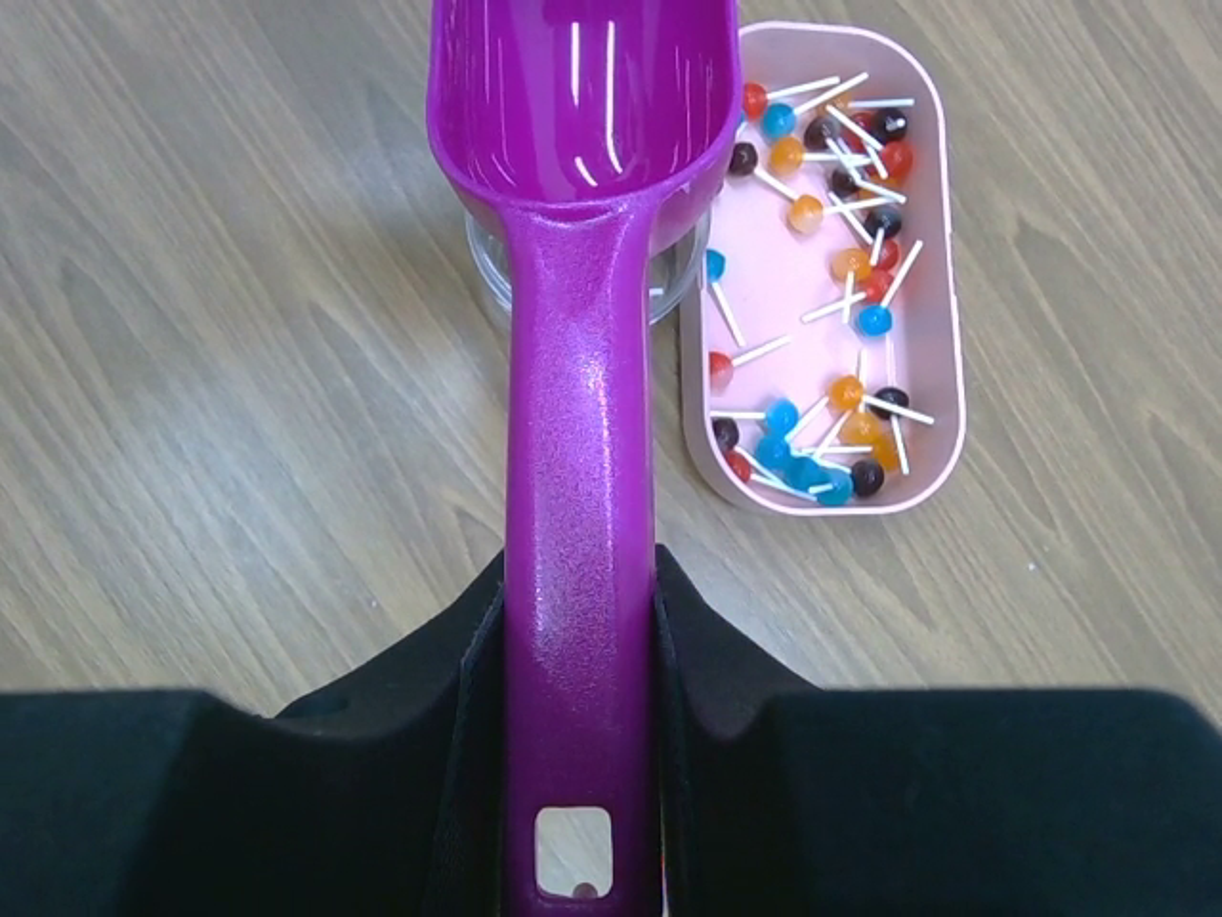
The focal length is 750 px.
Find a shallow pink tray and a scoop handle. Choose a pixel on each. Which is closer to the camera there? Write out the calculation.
Shallow pink tray: at (774, 281), depth ≈ 31.7 cm
Scoop handle: at (579, 501), depth ≈ 10.9 cm
Compare the depths: 10.9 < 31.7
Answer: scoop handle
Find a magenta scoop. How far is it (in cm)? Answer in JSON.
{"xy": [583, 119], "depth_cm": 15.6}
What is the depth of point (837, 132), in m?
0.315
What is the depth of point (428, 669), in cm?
8.7
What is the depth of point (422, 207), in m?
0.304
